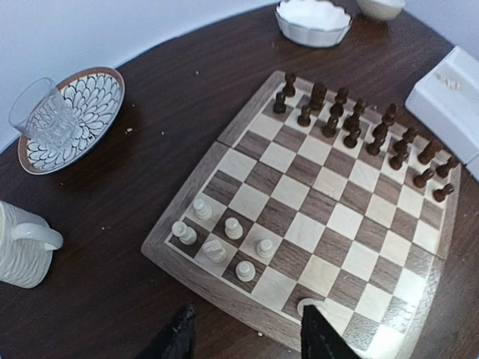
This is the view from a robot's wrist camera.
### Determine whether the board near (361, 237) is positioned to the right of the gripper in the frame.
Yep

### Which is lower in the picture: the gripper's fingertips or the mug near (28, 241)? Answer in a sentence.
In the picture, the gripper's fingertips appear lower than the mug near (28, 241).

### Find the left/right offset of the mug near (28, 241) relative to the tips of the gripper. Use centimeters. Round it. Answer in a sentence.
Centering the tool tip on the mug near (28, 241) calls for a sideways translation of 24 cm left.

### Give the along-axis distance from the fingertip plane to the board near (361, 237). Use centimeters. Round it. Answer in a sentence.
The remaining forward travel before the fingers are even with the board near (361, 237) is 12 cm.

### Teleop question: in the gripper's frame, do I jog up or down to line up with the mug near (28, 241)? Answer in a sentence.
To aim directly at the mug near (28, 241), the end effector must shift, in its own frame, down.

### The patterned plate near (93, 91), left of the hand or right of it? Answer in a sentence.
To center on the patterned plate near (93, 91), the arm must translate left.

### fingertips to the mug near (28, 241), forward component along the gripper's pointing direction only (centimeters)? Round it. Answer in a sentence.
Measured along the approach axis, the fingertips are short of the mug near (28, 241) by 10 cm.

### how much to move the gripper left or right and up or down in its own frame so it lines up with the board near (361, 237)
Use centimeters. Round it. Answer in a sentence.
To center the board near (361, 237) on the tool axis, the gripper moves 11 cm right and 5 cm down.

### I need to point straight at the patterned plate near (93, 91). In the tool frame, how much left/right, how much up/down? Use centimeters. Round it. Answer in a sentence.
Aligning the claw with the patterned plate near (93, 91) in the tool frame takes 26 cm left and 9 cm up.

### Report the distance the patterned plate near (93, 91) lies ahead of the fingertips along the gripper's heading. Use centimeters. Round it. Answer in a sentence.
Depth-wise, along the approach, the patterned plate near (93, 91) lies in front of the fingers by 32 cm.

